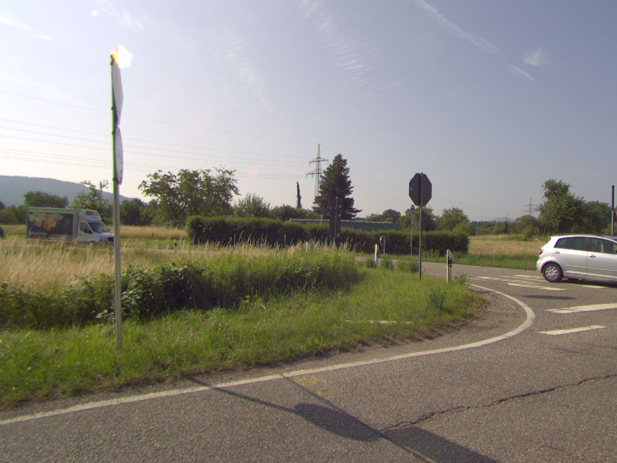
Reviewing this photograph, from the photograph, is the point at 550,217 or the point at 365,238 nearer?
the point at 365,238

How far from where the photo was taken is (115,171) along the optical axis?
16.2ft

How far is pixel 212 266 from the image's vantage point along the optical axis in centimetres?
817

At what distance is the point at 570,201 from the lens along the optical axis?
194 feet

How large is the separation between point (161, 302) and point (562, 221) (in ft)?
211

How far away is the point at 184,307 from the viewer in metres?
7.65

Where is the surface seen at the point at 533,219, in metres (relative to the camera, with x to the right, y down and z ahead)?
(30.22, -1.58, 61.33)

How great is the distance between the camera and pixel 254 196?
5886 centimetres

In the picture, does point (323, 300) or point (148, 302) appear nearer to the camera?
point (148, 302)

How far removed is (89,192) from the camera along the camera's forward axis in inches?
2226

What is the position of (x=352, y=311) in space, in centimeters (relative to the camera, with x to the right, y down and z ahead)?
(69, 122, 719)

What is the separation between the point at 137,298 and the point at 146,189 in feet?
173

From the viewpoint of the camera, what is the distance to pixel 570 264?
48.3ft

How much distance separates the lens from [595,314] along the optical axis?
8632mm

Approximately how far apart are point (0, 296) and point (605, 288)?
46.5ft

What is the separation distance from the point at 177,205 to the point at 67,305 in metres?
50.3

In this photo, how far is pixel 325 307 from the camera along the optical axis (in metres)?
7.56

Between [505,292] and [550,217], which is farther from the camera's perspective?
[550,217]

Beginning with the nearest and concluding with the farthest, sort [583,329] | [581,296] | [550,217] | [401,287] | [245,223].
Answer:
[583,329] → [401,287] → [581,296] → [245,223] → [550,217]

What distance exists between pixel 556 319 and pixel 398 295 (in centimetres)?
274

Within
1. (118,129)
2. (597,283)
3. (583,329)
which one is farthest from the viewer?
(597,283)

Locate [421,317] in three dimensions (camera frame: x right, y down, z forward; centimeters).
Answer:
(175, 128, 709)

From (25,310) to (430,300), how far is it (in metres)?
6.55
